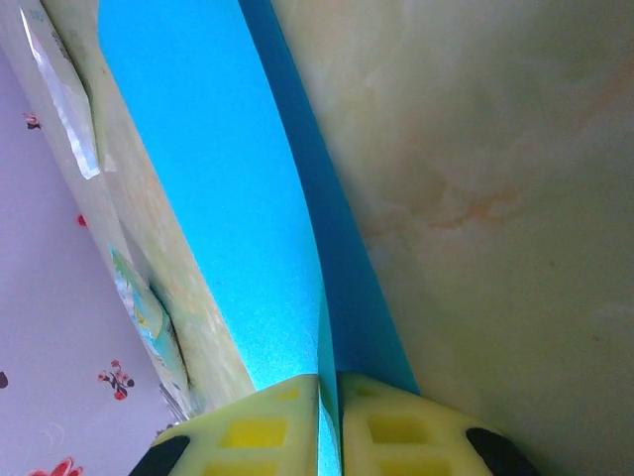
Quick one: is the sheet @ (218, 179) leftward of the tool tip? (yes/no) yes
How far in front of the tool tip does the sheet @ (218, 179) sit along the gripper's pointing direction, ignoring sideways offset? Close to 3.1 cm.
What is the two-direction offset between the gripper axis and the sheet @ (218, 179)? Move the gripper 2.9 cm to the left and 4.3 cm up.
